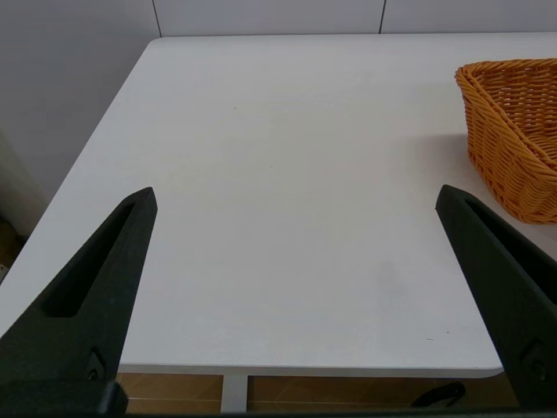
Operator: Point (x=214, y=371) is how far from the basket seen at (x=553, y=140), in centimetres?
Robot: about 44.2 cm
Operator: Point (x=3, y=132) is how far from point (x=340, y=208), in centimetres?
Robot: about 86.7 cm
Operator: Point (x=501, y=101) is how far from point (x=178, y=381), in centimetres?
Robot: about 83.5 cm
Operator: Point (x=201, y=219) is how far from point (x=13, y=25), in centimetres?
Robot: about 61.8 cm
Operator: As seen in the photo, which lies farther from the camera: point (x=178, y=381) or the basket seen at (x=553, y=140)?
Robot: point (x=178, y=381)
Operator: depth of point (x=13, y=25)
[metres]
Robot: about 0.676 m
